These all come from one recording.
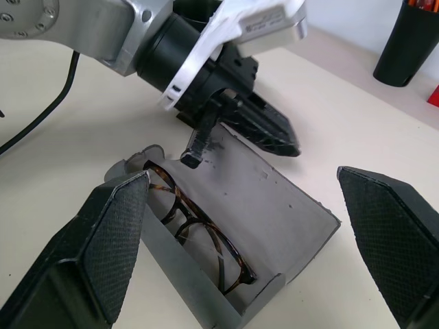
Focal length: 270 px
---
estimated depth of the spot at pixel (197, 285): 5.9 inches.
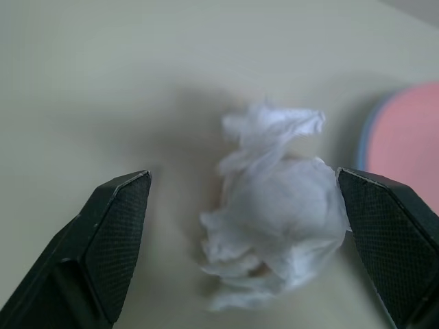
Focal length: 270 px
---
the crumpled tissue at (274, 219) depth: 3.7 inches.
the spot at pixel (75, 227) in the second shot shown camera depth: 2.4 inches.
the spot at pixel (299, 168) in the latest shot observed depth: 3.9 inches.
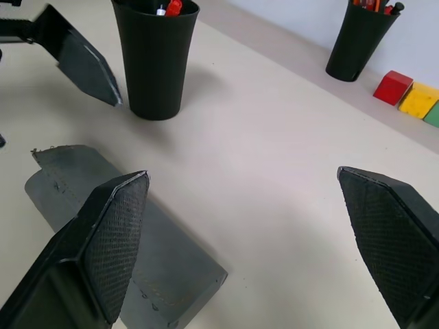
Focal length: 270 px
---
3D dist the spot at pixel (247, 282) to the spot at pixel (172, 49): 8.2 inches.
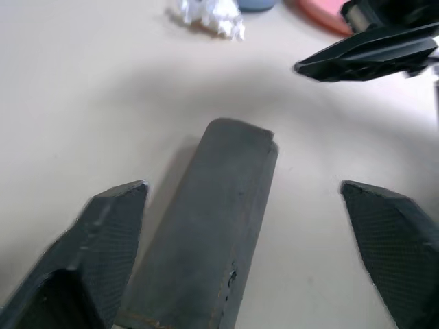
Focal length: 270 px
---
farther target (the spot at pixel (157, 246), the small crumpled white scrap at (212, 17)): The small crumpled white scrap at (212, 17).
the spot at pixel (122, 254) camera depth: 3.0 inches.
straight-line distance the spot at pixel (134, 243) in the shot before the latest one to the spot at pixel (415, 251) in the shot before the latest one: 3.0 inches.
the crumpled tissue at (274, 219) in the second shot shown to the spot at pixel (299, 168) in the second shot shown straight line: 0.8 inches.
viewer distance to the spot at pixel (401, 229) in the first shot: 2.6 inches.
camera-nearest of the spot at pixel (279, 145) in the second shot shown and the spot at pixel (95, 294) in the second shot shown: The spot at pixel (95, 294) in the second shot shown.
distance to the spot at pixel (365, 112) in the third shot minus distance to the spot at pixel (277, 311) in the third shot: 9.4 inches.
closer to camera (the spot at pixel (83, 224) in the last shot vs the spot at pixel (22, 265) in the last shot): The spot at pixel (83, 224) in the last shot.
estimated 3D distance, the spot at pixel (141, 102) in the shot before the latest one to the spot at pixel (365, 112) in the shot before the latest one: 13.0 inches.
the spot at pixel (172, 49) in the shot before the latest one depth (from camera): 9.8 inches.
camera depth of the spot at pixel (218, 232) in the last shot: 5.9 inches.
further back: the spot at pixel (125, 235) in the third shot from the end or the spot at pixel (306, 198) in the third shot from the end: The spot at pixel (306, 198) in the third shot from the end.
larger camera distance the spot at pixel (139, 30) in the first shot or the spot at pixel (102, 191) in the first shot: The spot at pixel (139, 30) in the first shot.
